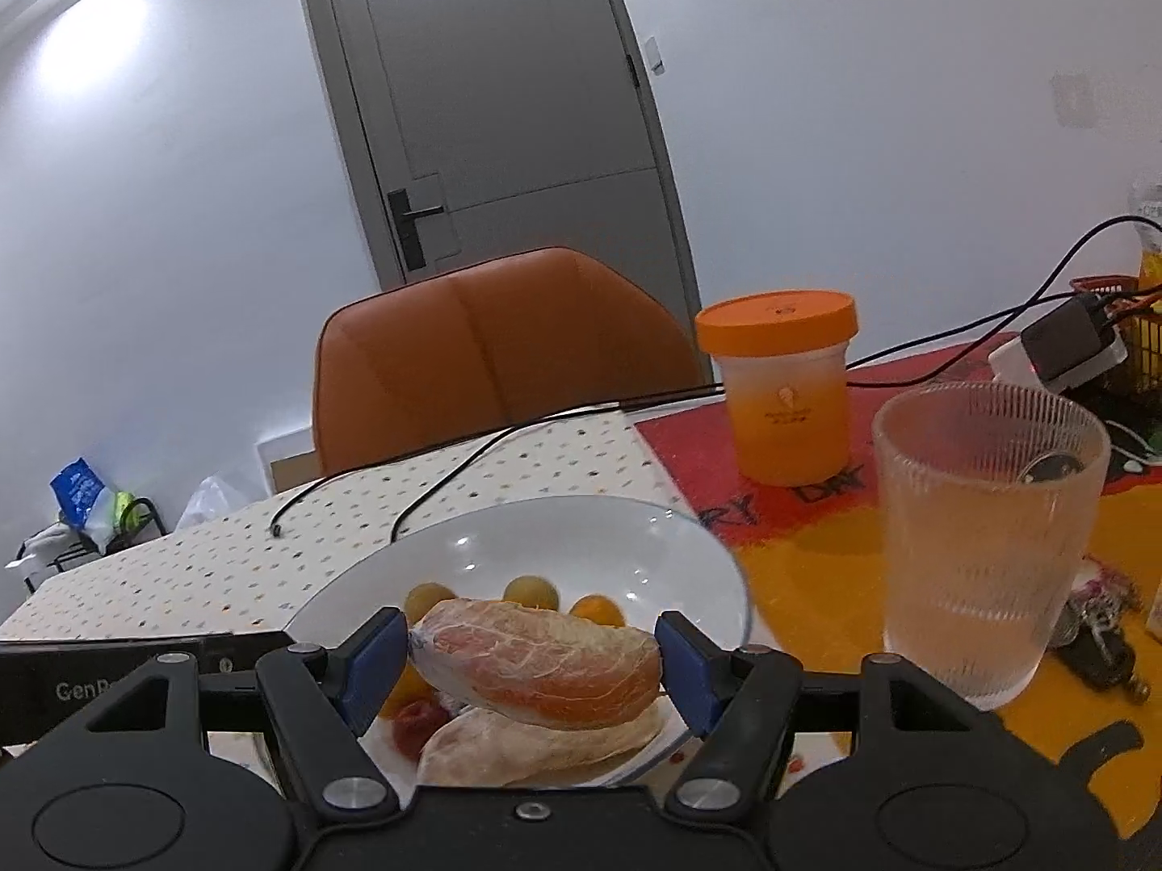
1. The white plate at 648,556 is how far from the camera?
Approximately 27.4 cm.
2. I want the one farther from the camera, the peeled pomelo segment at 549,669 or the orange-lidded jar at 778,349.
The orange-lidded jar.
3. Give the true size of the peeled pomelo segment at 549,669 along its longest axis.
Approximately 5.3 cm.
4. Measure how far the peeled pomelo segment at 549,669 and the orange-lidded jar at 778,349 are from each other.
Approximately 25.8 cm.
